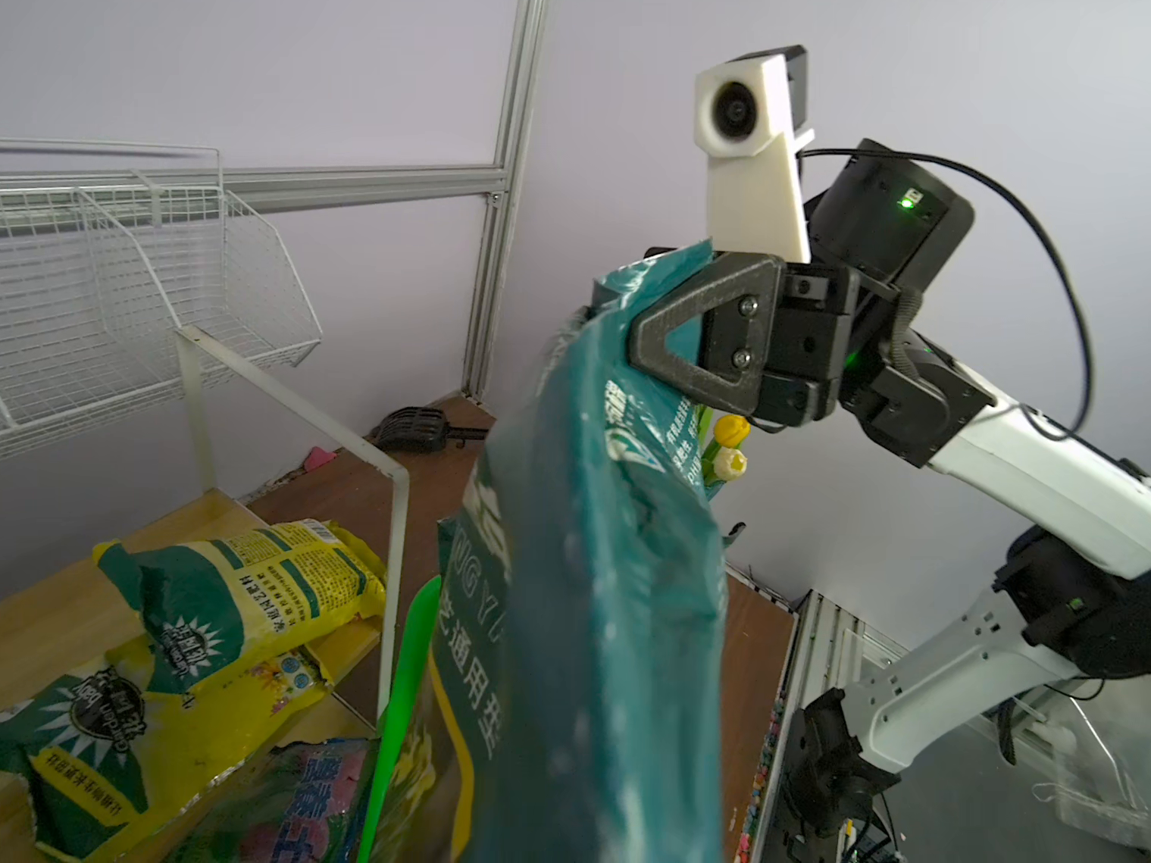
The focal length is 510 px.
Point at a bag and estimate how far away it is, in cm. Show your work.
Position in the image: (233, 599)
Endpoints: (234, 537), (249, 665)
Span in pixels = sqrt((249 - 234)^2 + (665 - 537)^2) = 129 px
True span: about 8.4 cm
Distance = focal length * true span / span in pixels = 510 * 8.4 / 129 = 33.2 cm
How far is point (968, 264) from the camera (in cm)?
61.4
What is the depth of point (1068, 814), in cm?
67.3
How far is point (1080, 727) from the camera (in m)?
0.731
